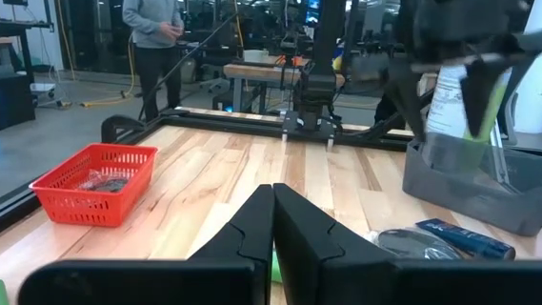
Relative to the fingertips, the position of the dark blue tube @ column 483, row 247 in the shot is lower.
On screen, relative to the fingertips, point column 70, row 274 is lower.
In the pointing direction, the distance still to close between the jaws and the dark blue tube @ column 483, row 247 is 0.21 m.
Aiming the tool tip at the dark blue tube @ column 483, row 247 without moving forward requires 0.27 m to the right and 0.19 m down.
